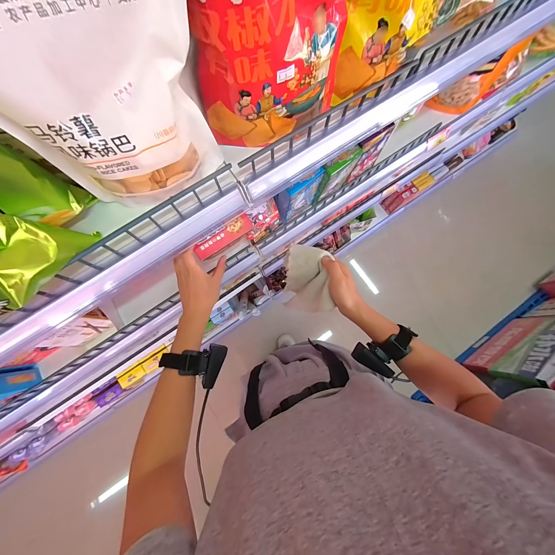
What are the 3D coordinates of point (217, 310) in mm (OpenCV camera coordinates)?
(-259, 142, 1013)

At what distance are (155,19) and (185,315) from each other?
335 mm

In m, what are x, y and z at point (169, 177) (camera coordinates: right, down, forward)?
(-0.126, -0.116, 0.274)

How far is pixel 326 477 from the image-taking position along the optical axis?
0.659 ft

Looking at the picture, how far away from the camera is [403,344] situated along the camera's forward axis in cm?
37.1

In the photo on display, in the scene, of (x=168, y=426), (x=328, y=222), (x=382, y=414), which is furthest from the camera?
(x=328, y=222)

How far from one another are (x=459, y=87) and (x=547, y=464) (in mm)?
828

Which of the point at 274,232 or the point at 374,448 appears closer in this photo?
the point at 374,448

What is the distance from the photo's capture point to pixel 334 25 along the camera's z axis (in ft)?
0.80

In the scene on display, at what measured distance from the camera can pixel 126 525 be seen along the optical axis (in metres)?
0.26

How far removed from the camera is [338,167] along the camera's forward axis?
47.9cm

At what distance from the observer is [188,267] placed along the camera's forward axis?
1.214 feet

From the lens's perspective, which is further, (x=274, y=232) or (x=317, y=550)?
(x=274, y=232)

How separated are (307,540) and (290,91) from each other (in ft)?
1.33

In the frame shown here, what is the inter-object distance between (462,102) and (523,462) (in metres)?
0.86

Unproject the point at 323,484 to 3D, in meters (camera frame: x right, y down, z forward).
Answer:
(0.038, 0.172, 0.196)

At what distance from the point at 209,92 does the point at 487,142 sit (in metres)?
1.85

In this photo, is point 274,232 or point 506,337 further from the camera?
point 506,337

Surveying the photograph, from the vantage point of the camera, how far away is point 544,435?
20.2cm

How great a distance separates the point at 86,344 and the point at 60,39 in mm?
571

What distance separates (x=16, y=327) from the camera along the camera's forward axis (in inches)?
11.40

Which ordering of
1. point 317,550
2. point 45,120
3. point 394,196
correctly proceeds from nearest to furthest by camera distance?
point 317,550
point 45,120
point 394,196

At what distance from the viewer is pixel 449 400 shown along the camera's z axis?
34.4 centimetres
